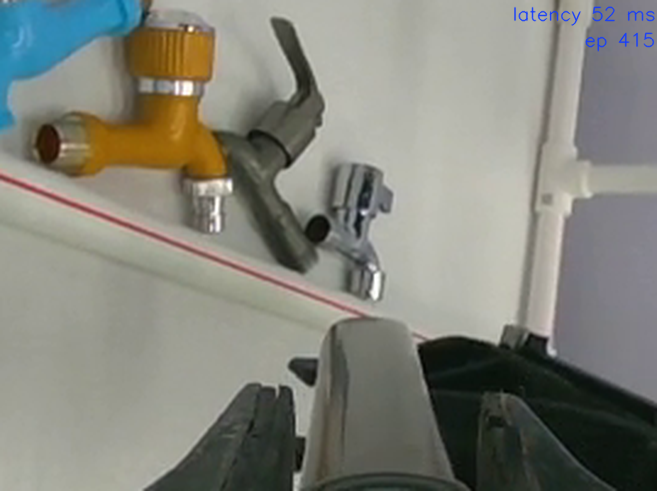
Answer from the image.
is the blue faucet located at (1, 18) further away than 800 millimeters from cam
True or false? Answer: false
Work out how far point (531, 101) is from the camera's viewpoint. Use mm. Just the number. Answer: 869
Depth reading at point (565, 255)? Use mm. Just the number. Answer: 960
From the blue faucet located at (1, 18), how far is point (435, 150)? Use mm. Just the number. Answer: 395
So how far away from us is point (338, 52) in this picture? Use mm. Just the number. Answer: 605
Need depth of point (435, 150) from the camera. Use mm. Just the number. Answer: 713
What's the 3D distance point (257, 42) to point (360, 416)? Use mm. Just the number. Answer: 413
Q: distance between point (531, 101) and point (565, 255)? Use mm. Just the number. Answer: 177
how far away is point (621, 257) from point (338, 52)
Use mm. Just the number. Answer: 452
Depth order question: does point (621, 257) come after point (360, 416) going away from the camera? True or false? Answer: true
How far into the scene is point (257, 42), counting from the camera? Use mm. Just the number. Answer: 537
